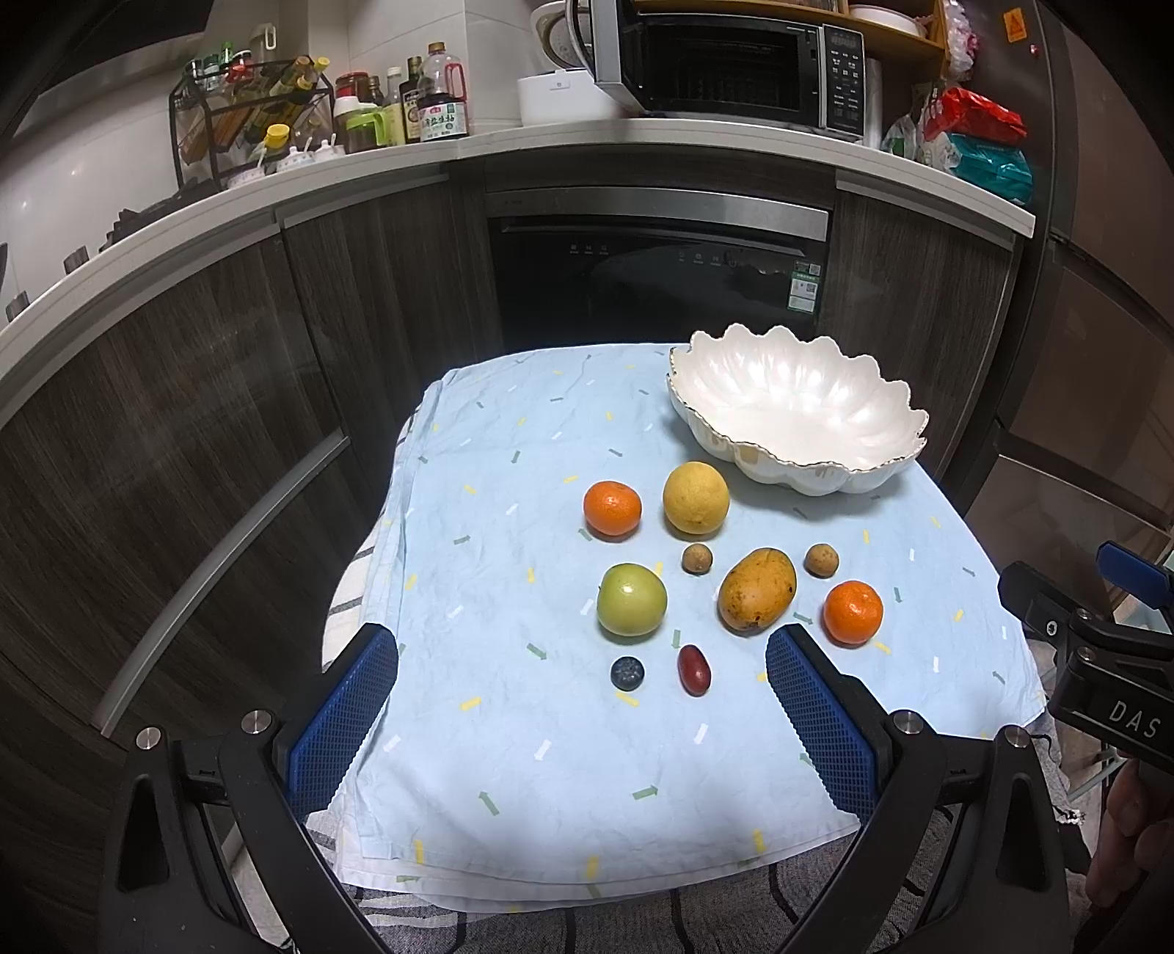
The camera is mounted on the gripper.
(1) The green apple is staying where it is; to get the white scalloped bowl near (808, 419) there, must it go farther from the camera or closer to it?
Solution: Closer
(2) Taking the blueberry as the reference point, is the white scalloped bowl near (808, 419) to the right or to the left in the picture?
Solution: Right
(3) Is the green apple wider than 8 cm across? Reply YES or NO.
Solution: NO
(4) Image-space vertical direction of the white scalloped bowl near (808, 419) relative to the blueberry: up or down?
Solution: Up
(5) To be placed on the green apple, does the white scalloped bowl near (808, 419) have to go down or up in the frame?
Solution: Down
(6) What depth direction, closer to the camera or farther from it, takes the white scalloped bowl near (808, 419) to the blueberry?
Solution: Closer
